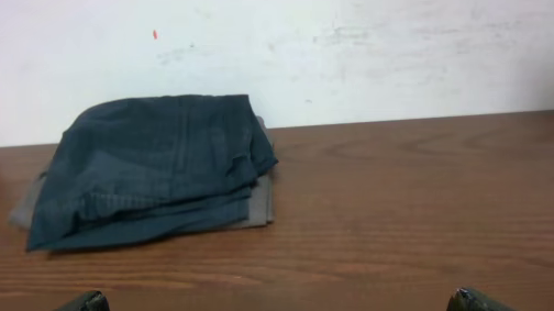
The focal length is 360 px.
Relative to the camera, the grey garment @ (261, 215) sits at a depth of 38.5cm.
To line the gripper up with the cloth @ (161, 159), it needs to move 14.1cm to the left.
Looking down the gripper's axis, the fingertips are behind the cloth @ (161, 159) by 32.4cm.
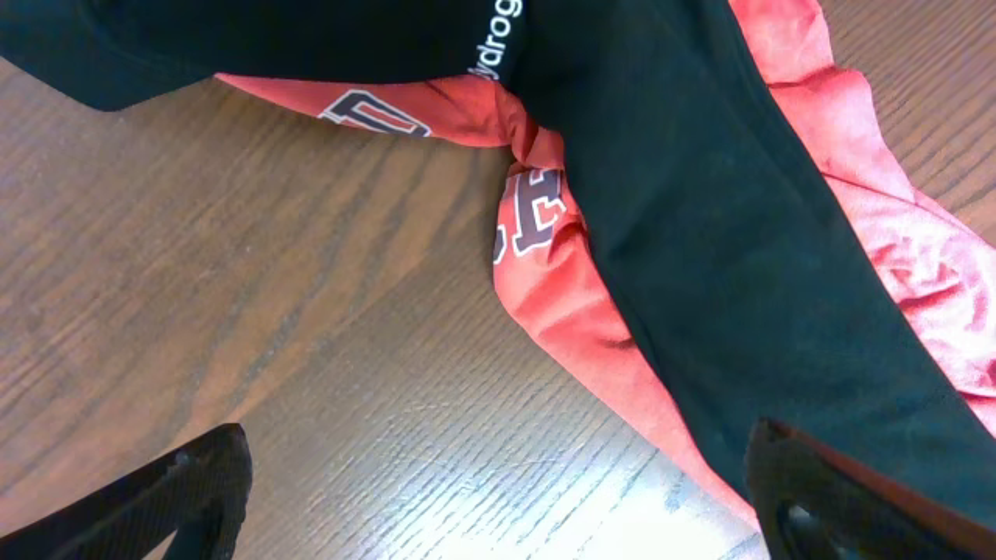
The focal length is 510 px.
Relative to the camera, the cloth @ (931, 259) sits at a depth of 24.9cm.
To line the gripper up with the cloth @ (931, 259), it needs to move 21.7cm to the right.
